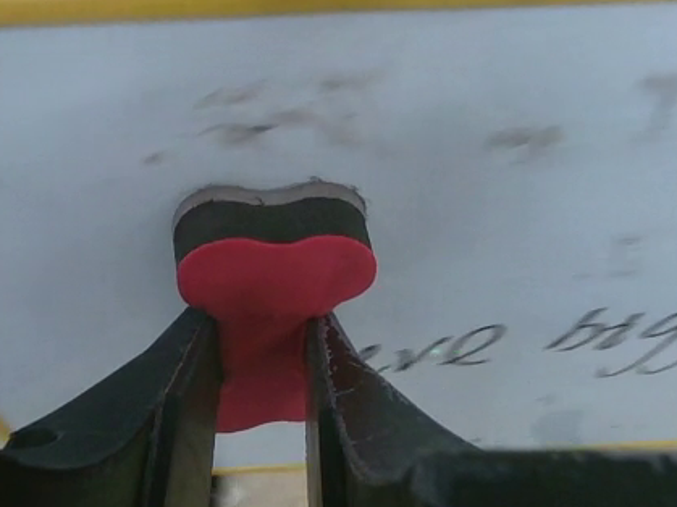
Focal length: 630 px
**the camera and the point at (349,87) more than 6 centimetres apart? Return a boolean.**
true

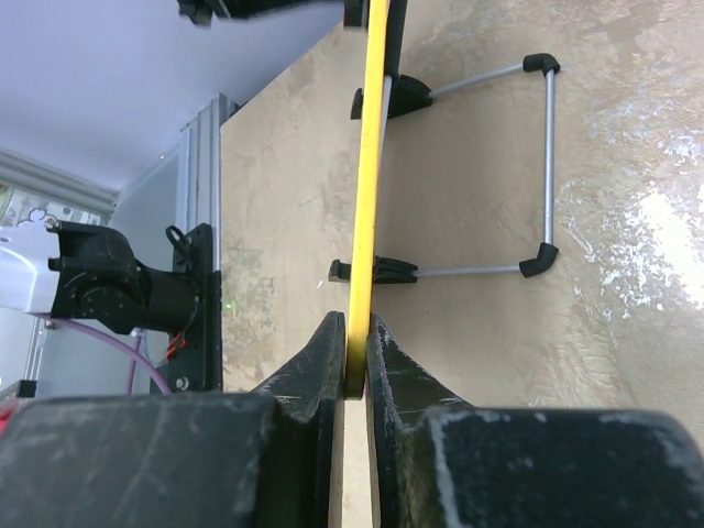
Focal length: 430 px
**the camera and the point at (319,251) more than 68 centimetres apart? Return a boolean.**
false

